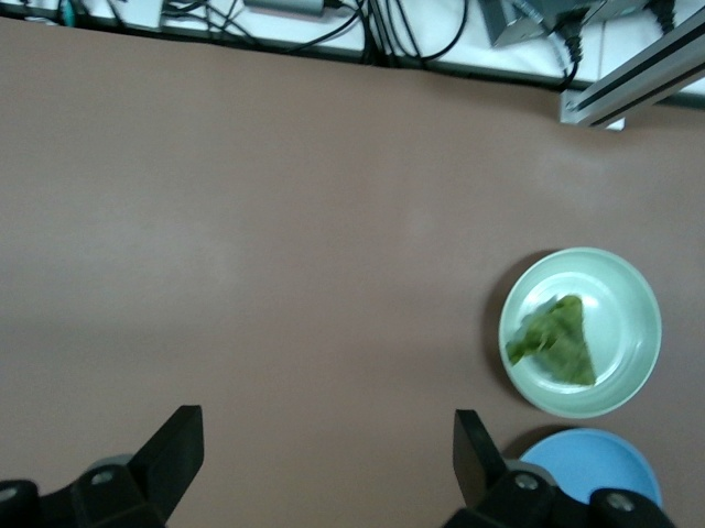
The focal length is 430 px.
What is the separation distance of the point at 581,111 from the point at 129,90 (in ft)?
1.729

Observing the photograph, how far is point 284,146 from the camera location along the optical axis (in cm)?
49.7

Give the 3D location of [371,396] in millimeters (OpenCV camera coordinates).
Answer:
(19, 150, 501)

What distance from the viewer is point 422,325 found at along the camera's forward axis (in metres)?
0.507

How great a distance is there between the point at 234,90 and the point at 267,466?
1.439 ft

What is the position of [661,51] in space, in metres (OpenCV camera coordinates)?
(0.268, -0.191, 0.372)

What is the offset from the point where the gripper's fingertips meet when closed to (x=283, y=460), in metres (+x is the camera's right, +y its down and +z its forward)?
(-0.074, 0.160, 0.329)

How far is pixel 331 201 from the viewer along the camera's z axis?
500 millimetres

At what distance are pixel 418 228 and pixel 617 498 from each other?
42.4 cm

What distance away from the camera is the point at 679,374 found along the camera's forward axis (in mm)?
530

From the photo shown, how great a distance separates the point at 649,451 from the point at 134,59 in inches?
30.55

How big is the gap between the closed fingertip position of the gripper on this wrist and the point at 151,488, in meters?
0.068

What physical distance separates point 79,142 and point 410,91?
0.385m

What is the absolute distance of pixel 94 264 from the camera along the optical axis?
480 millimetres

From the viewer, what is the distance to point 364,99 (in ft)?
1.653

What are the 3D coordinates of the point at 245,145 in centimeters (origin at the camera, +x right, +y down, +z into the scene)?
(-12.8, -14.3, 49.3)

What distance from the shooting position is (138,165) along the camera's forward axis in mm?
484

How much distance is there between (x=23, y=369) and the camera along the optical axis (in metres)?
0.474

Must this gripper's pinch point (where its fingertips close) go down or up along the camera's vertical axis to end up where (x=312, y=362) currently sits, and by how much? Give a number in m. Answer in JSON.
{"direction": "down", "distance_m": 0.047}

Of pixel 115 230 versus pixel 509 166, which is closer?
pixel 115 230

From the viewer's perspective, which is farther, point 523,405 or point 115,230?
point 523,405

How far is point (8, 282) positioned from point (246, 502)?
36.6 centimetres

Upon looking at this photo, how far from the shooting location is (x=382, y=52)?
1.648 feet

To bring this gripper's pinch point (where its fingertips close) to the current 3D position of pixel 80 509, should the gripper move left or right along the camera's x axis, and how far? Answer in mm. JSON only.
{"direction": "left", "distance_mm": 50}
